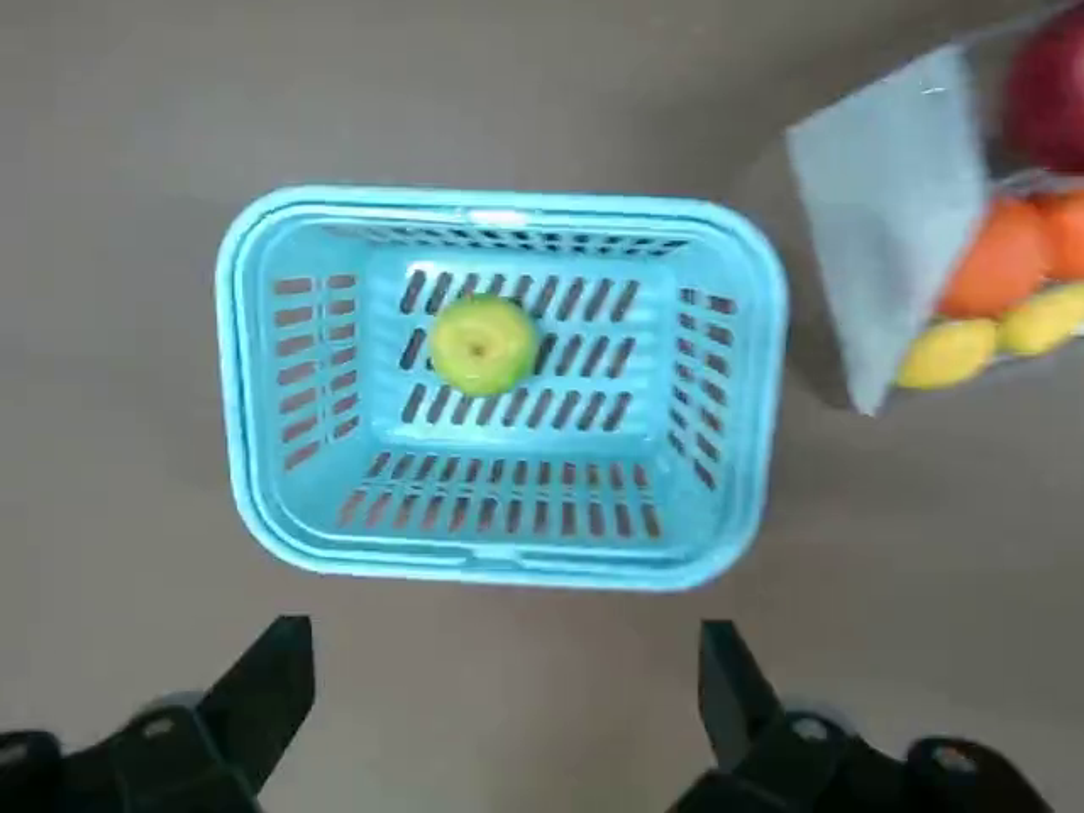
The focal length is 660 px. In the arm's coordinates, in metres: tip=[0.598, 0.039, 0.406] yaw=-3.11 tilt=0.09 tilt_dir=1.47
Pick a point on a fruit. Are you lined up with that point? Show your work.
Fruit: pixel (483, 342)
Where the gripper would land: (549, 369)
Gap right in the picture ≈ -0.047 m
Gap up in the picture ≈ 0.031 m
Picture right, in the arm's axes = (cos(yaw), sin(yaw)) = (cos(-3.11), sin(-3.11)) = (-1.000, -0.032)
Picture up, in the arm's axes = (-sin(yaw), cos(yaw)) = (0.032, -1.000)
Move = gap right × picture right + gap up × picture up = -0.047 × (-1.000, -0.032) + 0.031 × (0.032, -1.000) = (0.048, -0.029) m
New position = tip + move = (0.598, 0.039) + (0.048, -0.029) = (0.646, 0.010) m
Distance to move = √(0.048² + (-0.029)²) = 0.056 m
Lined up (within 0.02 m)? 0.056 ≥ 0.02, so no
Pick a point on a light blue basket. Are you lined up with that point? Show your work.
Light blue basket: pixel (615, 473)
Where the gripper would land: (549, 369)
Gap right in the picture ≈ 0.054 m
Gap up in the picture ≈ -0.081 m
Picture right, in the arm's axes = (cos(yaw), sin(yaw)) = (cos(-3.11), sin(-3.11)) = (-1.000, -0.032)
Picture up, in the arm's axes = (-sin(yaw), cos(yaw)) = (0.032, -1.000)
Move = gap right × picture right + gap up × picture up = 0.054 × (-1.000, -0.032) + (-0.081) × (0.032, -1.000) = (-0.057, 0.079) m
New position = tip + move = (0.598, 0.039) + (-0.057, 0.079) = (0.541, 0.118) m
Distance to move = √((-0.057)² + 0.079²) = 0.097 m
Lined up (within 0.02 m)? 0.097 ≥ 0.02, so no
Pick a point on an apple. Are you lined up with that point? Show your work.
Apple: pixel (1044, 88)
Where the gripper would land: (549, 369)
Gap right in the picture ≈ 0.222 m
Gap up in the picture ≈ 0.158 m
Picture right, in the arm's axes = (cos(yaw), sin(yaw)) = (cos(-3.11), sin(-3.11)) = (-1.000, -0.032)
Picture up, in the arm's axes = (-sin(yaw), cos(yaw)) = (0.032, -1.000)
Move = gap right × picture right + gap up × picture up = 0.222 × (-1.000, -0.032) + 0.158 × (0.032, -1.000) = (-0.217, -0.165) m
New position = tip + move = (0.598, 0.039) + (-0.217, -0.165) = (0.381, -0.126) m
Distance to move = √((-0.217)² + (-0.165)²) = 0.273 m
Lined up (within 0.02 m)? 0.273 ≥ 0.02, so no
